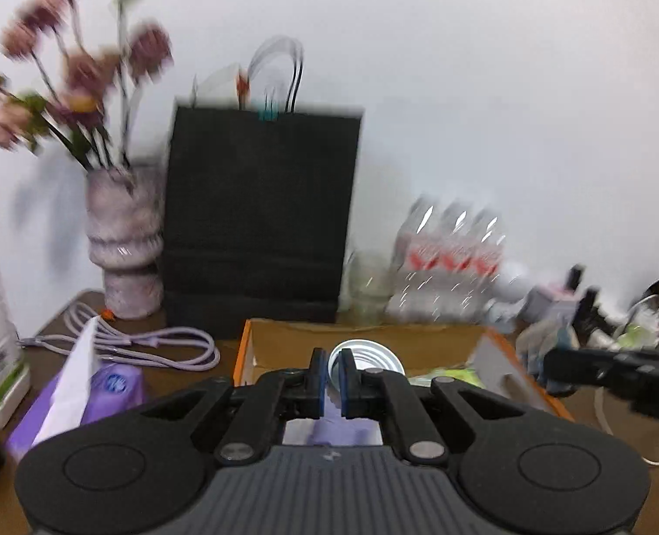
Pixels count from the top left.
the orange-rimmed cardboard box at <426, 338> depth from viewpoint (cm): 42
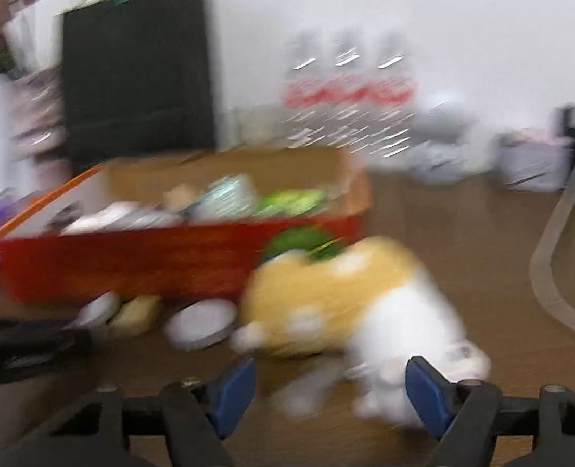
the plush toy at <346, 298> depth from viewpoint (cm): 20
